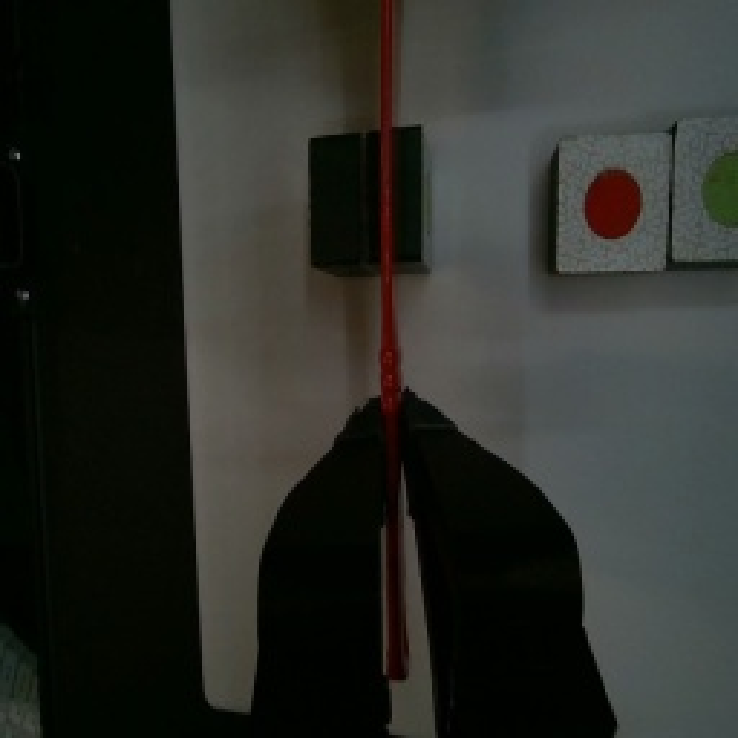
1. Quick one: depth of the spot at pixel (200, 419) in m? Answer in JSON.
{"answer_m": 0.224}
2. How far is the spot at pixel (430, 145) from where the picture was taken in m? Answer in JSON.
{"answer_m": 0.191}
3. The spot at pixel (304, 298): less than 0.084 m from camera? Answer in JSON.
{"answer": false}
